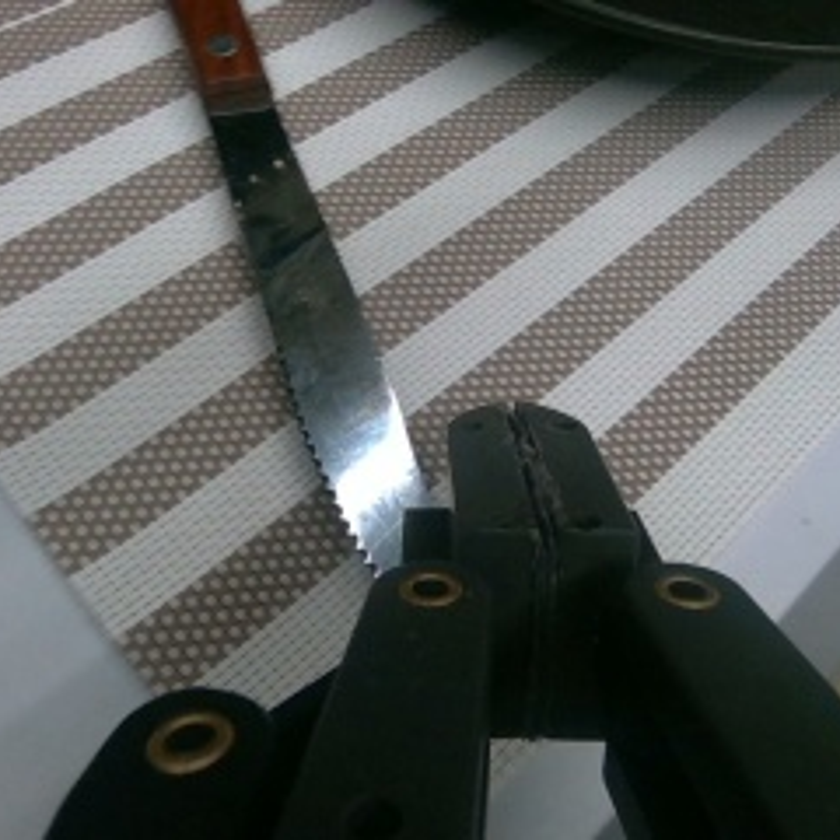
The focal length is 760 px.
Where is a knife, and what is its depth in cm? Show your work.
Location: (348, 411)
Edge pixels: (259, 293), (341, 262)
Span in the image = sqrt((341 - 259)^2 + (293 - 262)^2) = 88 px
True span: about 1.5 cm
Distance = focal length * true span / span in the image = 760 * 1.5 / 88 = 13.0 cm
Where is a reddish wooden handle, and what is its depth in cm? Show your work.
Location: (229, 50)
Edge pixels: (193, 61), (253, 41)
Span in the image = sqrt((253 - 193)^2 + (61 - 41)^2) = 63 px
True span: about 1.2 cm
Distance = focal length * true span / span in the image = 760 * 1.2 / 63 = 14.5 cm
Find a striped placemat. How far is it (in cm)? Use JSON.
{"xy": [663, 236], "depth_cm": 14.6}
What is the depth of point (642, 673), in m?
0.066
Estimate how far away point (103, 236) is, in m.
0.131
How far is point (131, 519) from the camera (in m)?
0.111
